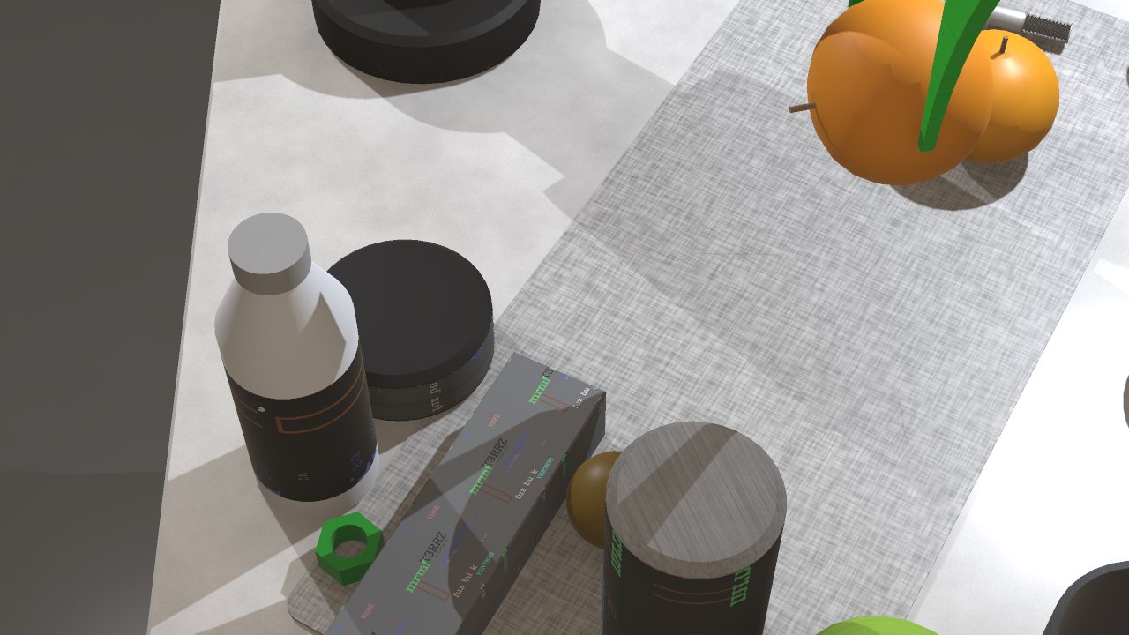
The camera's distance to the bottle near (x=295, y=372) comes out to 0.668 m.
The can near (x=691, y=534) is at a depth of 0.612 m.
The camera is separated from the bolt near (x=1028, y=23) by 0.923 m.
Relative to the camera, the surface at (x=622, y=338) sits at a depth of 0.814 m.
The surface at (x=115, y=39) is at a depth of 2.190 m.
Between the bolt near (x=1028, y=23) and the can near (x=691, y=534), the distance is 0.440 m.
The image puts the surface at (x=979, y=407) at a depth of 0.790 m.
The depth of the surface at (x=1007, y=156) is 0.852 m.
